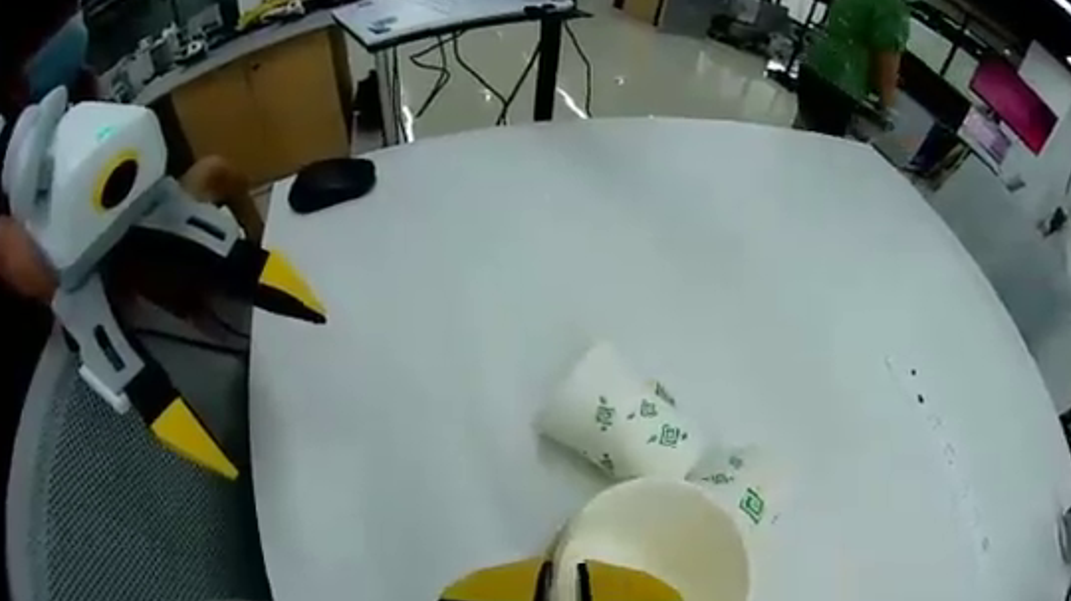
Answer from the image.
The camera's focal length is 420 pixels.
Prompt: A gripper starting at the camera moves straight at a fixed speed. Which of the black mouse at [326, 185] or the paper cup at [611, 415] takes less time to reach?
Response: the paper cup

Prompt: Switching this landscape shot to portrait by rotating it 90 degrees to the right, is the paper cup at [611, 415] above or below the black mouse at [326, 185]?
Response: below

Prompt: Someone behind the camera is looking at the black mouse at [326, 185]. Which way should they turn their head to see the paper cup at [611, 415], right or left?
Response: right

